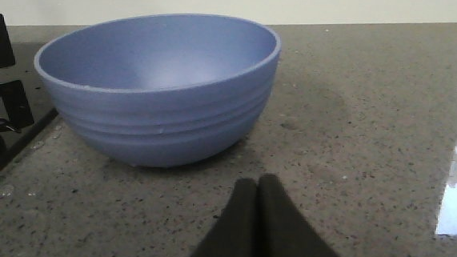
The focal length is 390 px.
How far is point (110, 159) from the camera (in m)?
0.26
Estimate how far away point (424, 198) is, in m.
0.23
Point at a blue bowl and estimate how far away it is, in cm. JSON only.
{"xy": [158, 90], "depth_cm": 18.4}
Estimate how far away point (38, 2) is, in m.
0.56
